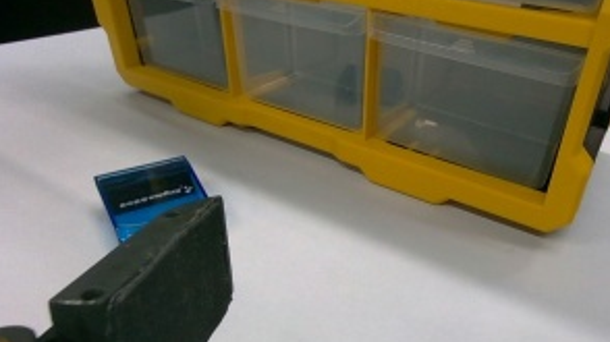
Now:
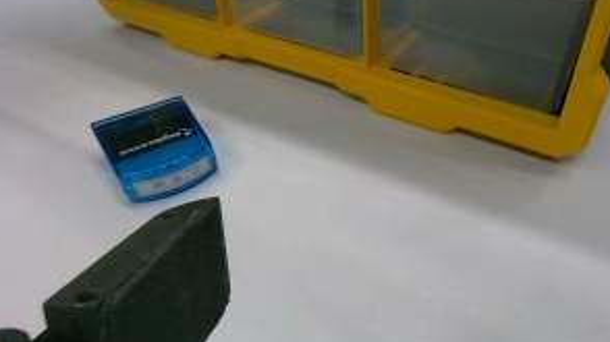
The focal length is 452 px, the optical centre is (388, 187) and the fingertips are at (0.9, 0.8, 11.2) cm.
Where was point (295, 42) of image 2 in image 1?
[298, 114]
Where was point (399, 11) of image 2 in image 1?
[397, 91]
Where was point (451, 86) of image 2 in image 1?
[444, 160]
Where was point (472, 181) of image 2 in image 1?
[462, 251]
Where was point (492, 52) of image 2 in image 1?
[482, 132]
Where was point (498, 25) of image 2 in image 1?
[489, 107]
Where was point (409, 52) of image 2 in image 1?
[405, 128]
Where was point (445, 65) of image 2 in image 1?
[438, 141]
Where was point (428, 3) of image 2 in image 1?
[424, 85]
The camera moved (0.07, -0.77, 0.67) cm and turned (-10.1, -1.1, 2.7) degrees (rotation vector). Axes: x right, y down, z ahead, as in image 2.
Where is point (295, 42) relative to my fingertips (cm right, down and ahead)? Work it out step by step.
Same point in image 1: (298, 114)
Lens distortion: small
Corrected for the turn = (298, 114) rotated by (10.1, 1.1, -2.7) degrees = (298, 34)
Disparity in y = 34 - 42 = -8 px, too small to triangulate
Estimated depth ≈ 30.7 cm
Right of the camera = (x - centre x) · depth / focal length = (295 - 388) · 30.7 / 452 = -6.3 cm
Down from the camera = (y - centre y) · depth / focal length = (42 - 187) · 30.7 / 452 = -9.8 cm
Offset = (right, down, depth) - fingertips = (-6.3, -9.8, 30.7) - (0.9, 0.8, 11.2) = (-7.2, -10.6, 19.5) cm
Would the fingertips close on that exact spot? no
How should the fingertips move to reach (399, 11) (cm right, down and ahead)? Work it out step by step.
Same point in image 1: (397, 91)
Lens distortion: small
Corrected for the turn = (397, 91) rotated by (10.1, 1.1, -2.7) degrees = (400, 3)
Disparity in y = 3 - 11 = -8 px, too small to triangulate
Estimated depth ≈ 25.5 cm
Right of the camera = (x - centre x) · depth / focal length = (399 - 388) · 25.5 / 452 = 0.6 cm
Down from the camera = (y - centre y) · depth / focal length = (11 - 187) · 25.5 / 452 = -9.9 cm
Offset = (right, down, depth) - fingertips = (0.6, -9.9, 25.5) - (0.9, 0.8, 11.2) = (-0.3, -10.7, 14.3) cm
Would the fingertips close on that exact spot? no
